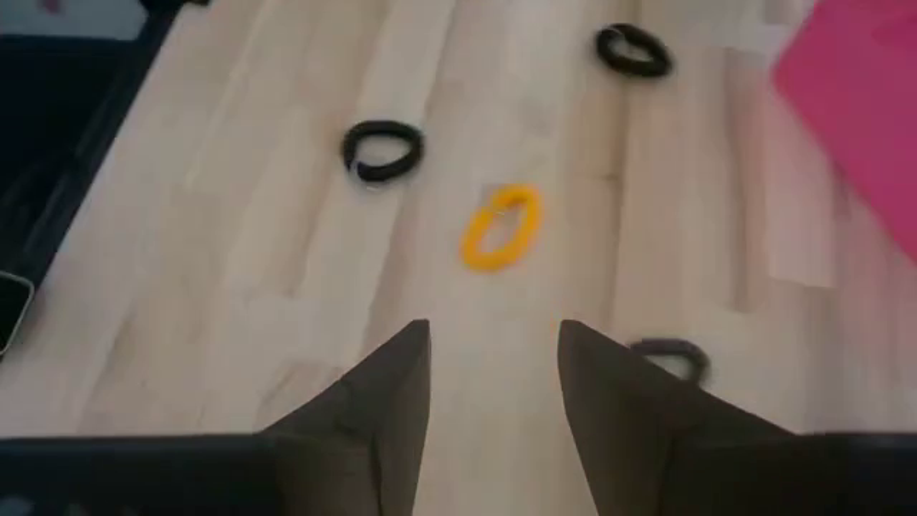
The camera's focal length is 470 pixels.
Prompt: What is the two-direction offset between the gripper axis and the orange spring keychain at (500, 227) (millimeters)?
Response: Shift 18 millimeters to the right and 26 millimeters down.

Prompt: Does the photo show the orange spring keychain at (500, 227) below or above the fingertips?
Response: In the photo, the orange spring keychain at (500, 227) is above the fingertips.

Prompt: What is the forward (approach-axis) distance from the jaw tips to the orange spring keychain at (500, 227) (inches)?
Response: 7.2 inches along the approach axis.

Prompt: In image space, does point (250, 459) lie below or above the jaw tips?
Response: Point (250, 459) appears below the jaw tips in the shot.

